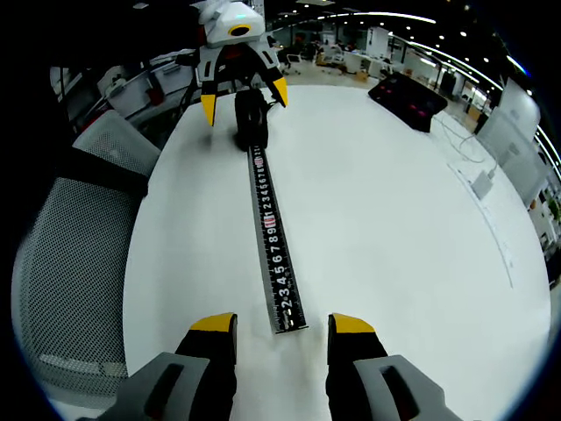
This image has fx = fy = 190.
Q1. depth of the blade at (273, 254)
Use centimeters.
A1. It's about 16.8cm away.

Q2. depth of the spot at pixel (303, 180)
Use centimeters.
A2. It's about 22.6cm away.

Q3. depth of the spot at pixel (274, 184)
Use centimeters.
A3. It's about 22.5cm away.

Q4. depth of the spot at pixel (381, 142)
Use centimeters.
A4. It's about 27.3cm away.

Q5. depth of the spot at pixel (302, 173)
Use centimeters.
A5. It's about 23.3cm away.

